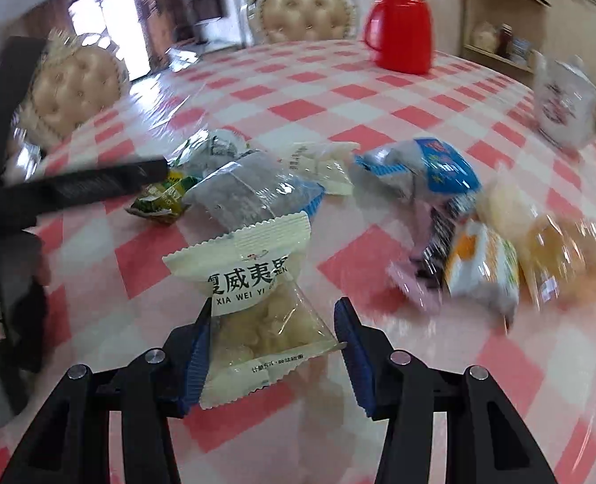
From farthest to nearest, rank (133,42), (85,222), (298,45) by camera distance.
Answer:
1. (133,42)
2. (298,45)
3. (85,222)

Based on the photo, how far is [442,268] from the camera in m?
0.14

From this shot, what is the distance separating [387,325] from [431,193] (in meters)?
0.10

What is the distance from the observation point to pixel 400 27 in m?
0.38

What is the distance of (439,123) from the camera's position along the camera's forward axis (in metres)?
0.30

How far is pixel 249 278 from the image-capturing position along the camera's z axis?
0.376 feet

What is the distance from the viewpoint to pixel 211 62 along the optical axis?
0.60m

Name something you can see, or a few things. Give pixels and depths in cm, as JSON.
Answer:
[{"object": "red thermos", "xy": [402, 21], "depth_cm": 36.8}, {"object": "white nut packet", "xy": [259, 292], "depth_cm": 11.6}, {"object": "checked tablecloth", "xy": [366, 110], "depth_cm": 31.9}]

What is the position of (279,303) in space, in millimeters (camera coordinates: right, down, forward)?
(-8, 27, 116)

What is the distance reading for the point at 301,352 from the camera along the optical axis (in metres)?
0.11

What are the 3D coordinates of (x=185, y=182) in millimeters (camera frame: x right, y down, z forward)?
(-91, -48, 205)

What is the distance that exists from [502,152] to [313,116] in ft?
0.81

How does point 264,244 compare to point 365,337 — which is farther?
point 264,244

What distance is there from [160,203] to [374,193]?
168mm

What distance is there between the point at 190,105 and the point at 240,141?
21.6 centimetres

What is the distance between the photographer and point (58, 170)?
300mm

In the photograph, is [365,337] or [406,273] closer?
[365,337]

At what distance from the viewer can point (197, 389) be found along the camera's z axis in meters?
0.07
